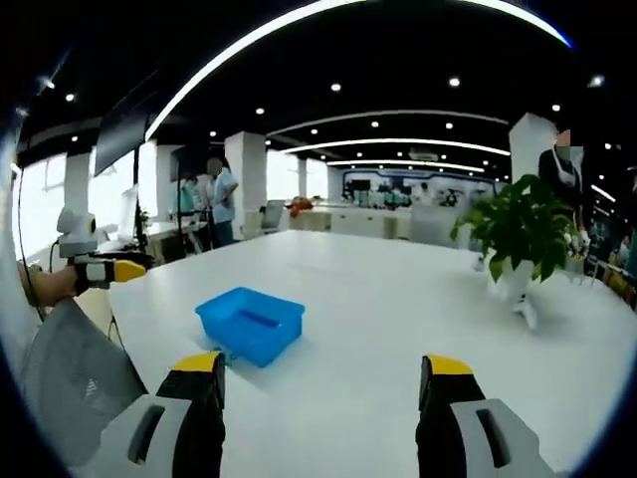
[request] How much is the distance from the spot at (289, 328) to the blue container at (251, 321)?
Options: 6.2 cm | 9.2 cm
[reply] 9.2 cm
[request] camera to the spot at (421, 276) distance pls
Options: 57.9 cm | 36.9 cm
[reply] 57.9 cm
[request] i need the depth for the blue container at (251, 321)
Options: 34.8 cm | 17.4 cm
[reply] 34.8 cm
